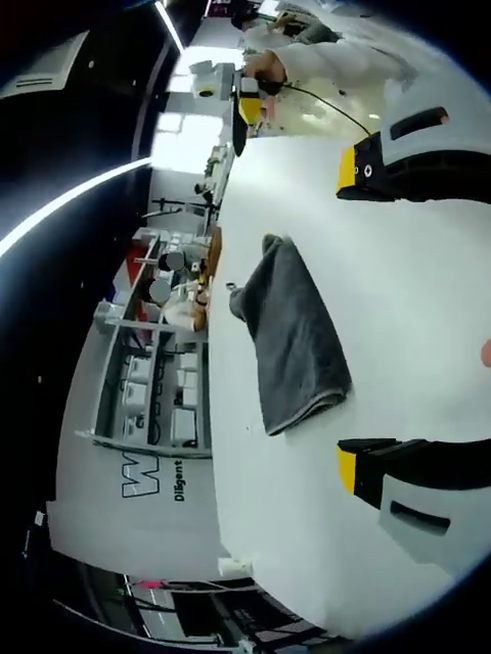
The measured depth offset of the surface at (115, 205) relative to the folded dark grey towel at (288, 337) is 3.20 meters.
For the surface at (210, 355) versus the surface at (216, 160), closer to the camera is the surface at (210, 355).
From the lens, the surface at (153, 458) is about 2.06 meters away.
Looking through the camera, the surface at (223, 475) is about 0.68 meters away.
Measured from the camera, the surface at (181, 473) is 2.03 meters away.
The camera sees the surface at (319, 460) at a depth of 0.23 meters.
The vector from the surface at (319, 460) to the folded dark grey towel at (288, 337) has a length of 0.18 meters.
